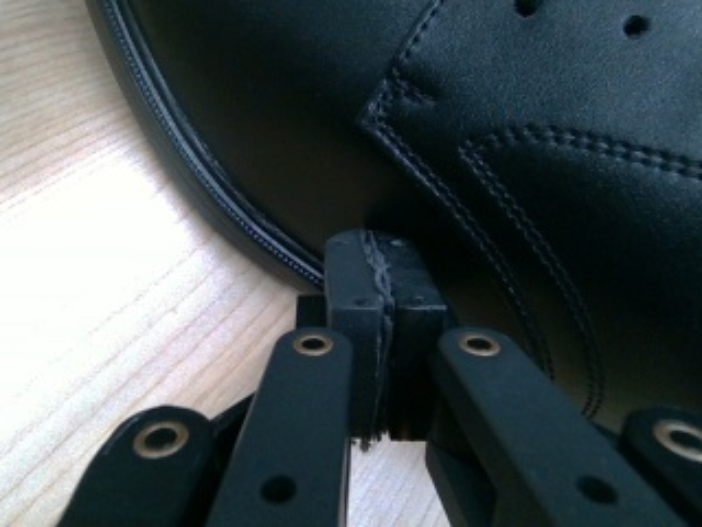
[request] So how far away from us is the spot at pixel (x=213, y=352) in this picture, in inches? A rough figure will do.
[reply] The camera is 5 in from the spot at pixel (x=213, y=352).
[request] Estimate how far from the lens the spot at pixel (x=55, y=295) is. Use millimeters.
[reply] Roughly 109 mm from the viewpoint.
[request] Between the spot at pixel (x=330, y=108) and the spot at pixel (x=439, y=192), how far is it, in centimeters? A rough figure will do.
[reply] Around 3 cm, point to point.
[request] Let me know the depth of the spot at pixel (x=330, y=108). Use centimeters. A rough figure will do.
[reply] Its depth is about 10 cm.
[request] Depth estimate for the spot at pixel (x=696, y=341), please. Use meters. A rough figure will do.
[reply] Estimated at 0.08 m.
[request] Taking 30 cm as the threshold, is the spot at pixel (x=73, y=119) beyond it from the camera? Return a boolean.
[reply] false
